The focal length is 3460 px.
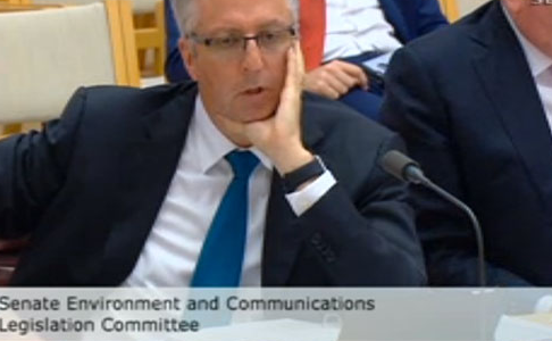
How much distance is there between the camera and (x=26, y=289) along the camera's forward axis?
15.5 feet

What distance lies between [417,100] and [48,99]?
1793 millimetres

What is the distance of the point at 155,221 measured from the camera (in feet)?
15.3

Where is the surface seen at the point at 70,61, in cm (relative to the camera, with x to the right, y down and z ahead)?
(-40, -21, 672)

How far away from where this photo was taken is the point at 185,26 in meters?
4.66

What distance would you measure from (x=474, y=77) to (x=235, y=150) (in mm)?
571

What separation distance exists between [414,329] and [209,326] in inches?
24.5

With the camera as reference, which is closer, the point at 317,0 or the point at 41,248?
the point at 41,248

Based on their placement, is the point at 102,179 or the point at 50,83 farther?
the point at 50,83

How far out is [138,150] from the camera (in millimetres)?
4674

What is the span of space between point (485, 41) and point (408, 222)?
623mm

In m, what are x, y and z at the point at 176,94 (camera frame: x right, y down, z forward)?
(-0.14, -0.10, 4.78)

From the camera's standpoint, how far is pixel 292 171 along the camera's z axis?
4.40 m

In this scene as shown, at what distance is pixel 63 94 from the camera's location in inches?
266

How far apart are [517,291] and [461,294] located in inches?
34.1

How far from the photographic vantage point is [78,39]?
671 cm

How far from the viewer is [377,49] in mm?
7176

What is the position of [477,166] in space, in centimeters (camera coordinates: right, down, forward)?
(29, -1, 501)

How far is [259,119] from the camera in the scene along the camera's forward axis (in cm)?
454

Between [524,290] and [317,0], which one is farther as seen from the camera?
[317,0]

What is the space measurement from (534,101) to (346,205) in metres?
0.73
